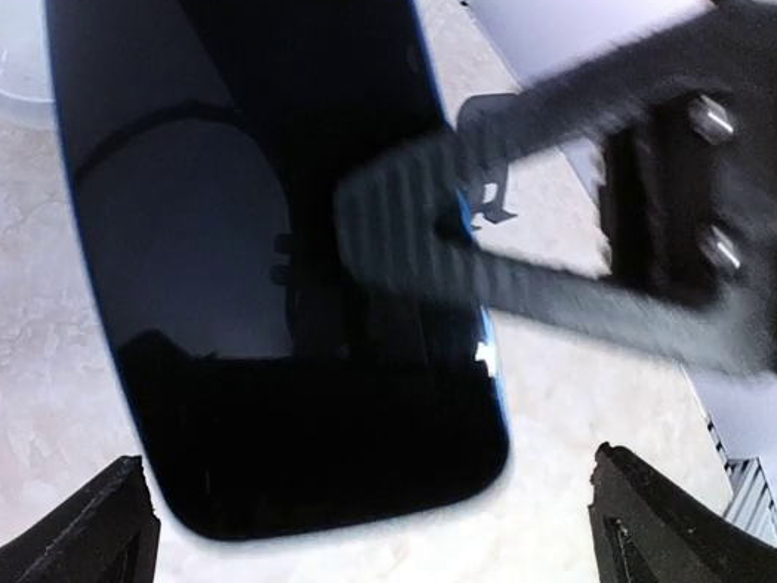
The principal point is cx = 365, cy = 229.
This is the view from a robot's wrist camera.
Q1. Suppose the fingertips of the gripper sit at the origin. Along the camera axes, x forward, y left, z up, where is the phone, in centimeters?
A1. -0.8, 2.3, 8.1

